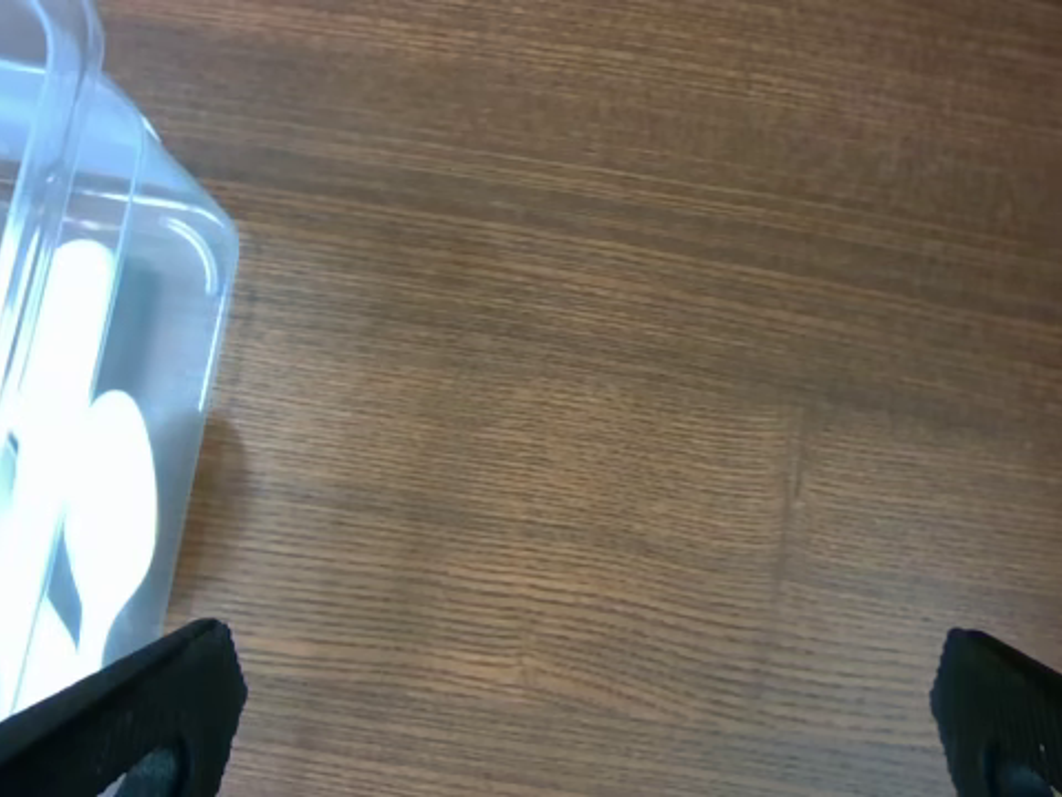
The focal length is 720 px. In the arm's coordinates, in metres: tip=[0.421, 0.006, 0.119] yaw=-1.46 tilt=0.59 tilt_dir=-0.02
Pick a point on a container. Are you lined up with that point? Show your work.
Container: pixel (34, 266)
Where the gripper would land: (552, 575)
Gap right in the image ≈ -0.099 m
Gap up in the image ≈ 0.064 m
Image right, in the arm's axes = (cos(yaw), sin(yaw)) = (cos(-1.46), sin(-1.46)) = (0.111, -0.994)
Image up, in the arm's axes = (-sin(yaw), cos(yaw)) = (0.994, 0.111)
Move = gap right · image right + gap up · image up = -0.099 · (0.111, -0.994) + 0.064 · (0.994, 0.111) = (0.053, 0.106) m
Target = tip + move = (0.421, 0.006) + (0.053, 0.106) = (0.474, 0.112) m
Length of the move = √(0.053² + 0.106²) = 0.119 m
Lined up (within 0.02 m)? 0.119 ≥ 0.02, so no
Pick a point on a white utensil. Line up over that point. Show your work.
White utensil: pixel (113, 485)
Where the gripper would land: (552, 575)
Gap right in the image ≈ -0.123 m
Gap up in the image ≈ 0.026 m
Image right, in the arm's axes = (cos(yaw), sin(yaw)) = (cos(-1.46), sin(-1.46)) = (0.111, -0.994)
Image up, in the arm's axes = (-sin(yaw), cos(yaw)) = (0.994, 0.111)
Move = gap right · image right + gap up · image up = -0.123 · (0.111, -0.994) + 0.026 · (0.994, 0.111) = (0.012, 0.125) m
Target = tip + move = (0.421, 0.006) + (0.012, 0.125) = (0.433, 0.131) m
Length of the move = √(0.012² + 0.125²) = 0.126 m
Lined up already (within 0.02 m)? 0.126 ≥ 0.02, so no
